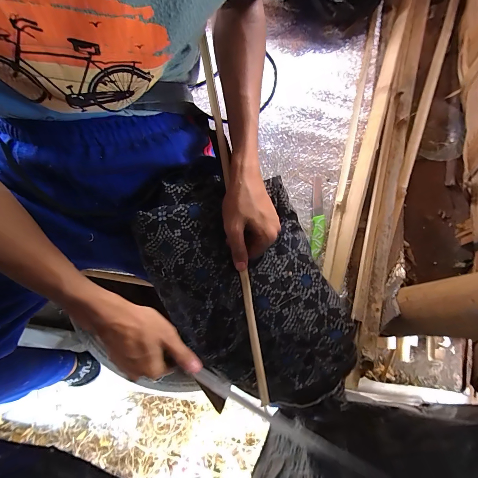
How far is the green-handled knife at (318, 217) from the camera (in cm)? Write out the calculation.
Edge pixels: (320, 177), (316, 259)
Physical size parallel to the image plane ≈ 16.0 cm
Size in the image = √((320 − 316)² + (259 − 177)²) = 82 px
Focal length ≈ 280 px
Distance from the camera = focal length × physical size ÷ size in the image = 280 × 16.0 ÷ 82 = 54.6 cm
